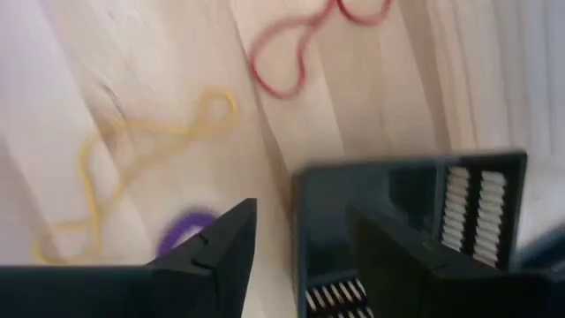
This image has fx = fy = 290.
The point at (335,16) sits 18 cm from the camera.
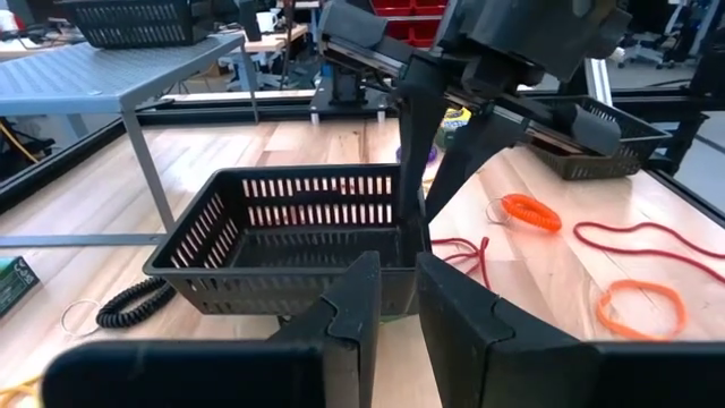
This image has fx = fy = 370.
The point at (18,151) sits 221 cm from the camera.
